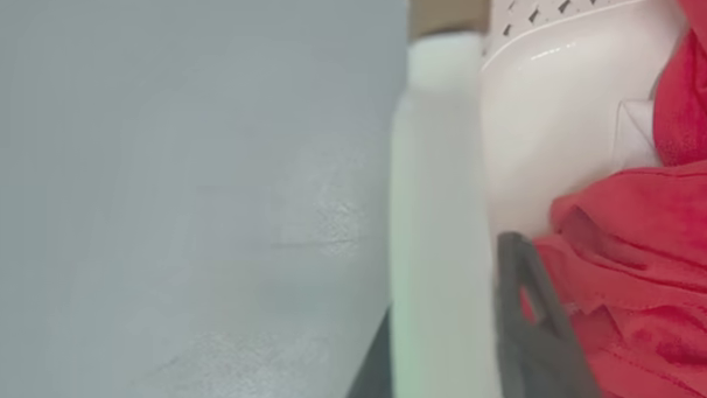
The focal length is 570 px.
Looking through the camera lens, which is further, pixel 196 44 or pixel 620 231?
pixel 196 44

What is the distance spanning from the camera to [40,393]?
0.812ft

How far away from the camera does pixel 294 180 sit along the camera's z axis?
0.786ft

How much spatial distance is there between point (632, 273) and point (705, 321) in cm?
2.9

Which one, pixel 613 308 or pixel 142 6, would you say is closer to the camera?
pixel 613 308

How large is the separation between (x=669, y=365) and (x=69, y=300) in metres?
0.224

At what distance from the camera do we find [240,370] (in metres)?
0.243

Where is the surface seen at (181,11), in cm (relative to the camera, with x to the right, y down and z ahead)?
(-6.4, -7.2, 24.1)

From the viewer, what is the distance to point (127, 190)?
0.800 feet

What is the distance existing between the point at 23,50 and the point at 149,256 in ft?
0.292

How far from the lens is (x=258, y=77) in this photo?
9.44 inches

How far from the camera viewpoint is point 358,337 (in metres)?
0.239

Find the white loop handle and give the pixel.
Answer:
(438, 161)

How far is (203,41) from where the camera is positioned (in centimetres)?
24.1

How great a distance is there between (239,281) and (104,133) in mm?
75

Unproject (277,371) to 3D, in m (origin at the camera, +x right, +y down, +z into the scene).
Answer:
(-0.030, 0.070, 0.242)

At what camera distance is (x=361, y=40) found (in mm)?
237

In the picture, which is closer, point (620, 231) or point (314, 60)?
point (620, 231)
